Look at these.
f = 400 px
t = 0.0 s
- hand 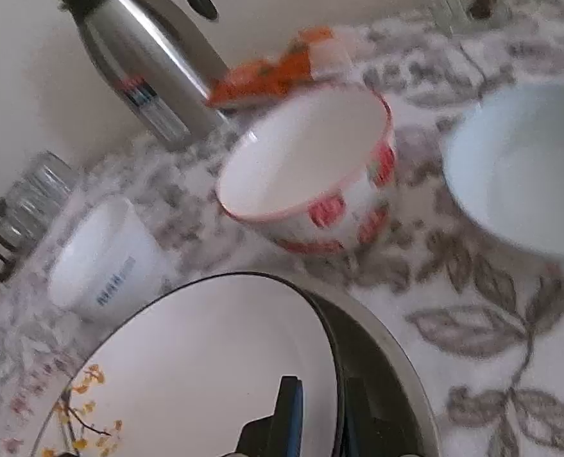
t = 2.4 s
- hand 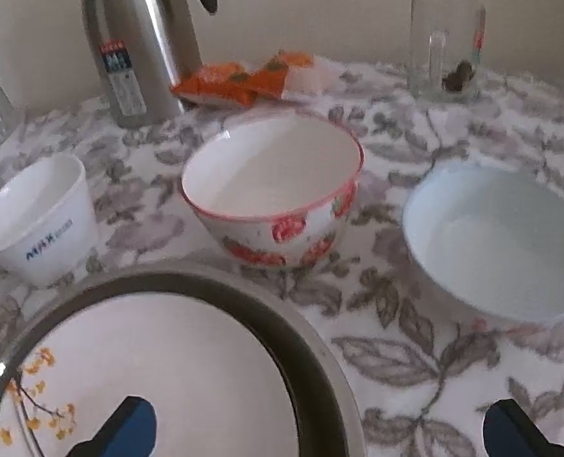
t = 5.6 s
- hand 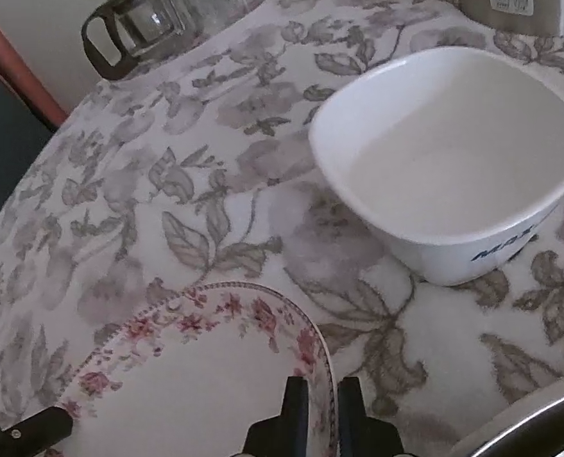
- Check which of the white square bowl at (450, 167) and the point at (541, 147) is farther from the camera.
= white square bowl at (450, 167)
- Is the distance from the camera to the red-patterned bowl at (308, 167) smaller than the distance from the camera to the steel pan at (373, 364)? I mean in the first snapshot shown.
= no
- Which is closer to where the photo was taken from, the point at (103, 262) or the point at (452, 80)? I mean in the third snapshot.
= point at (452, 80)
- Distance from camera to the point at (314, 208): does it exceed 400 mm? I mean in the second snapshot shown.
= no
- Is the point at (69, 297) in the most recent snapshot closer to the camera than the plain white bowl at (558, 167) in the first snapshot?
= no
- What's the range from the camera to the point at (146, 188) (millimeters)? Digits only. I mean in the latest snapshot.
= 311
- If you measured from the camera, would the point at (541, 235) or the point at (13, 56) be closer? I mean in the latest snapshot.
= point at (541, 235)
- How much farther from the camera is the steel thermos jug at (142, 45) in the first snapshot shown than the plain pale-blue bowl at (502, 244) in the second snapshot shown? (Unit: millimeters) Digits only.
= 170
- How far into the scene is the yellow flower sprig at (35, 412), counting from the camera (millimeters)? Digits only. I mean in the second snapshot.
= 181
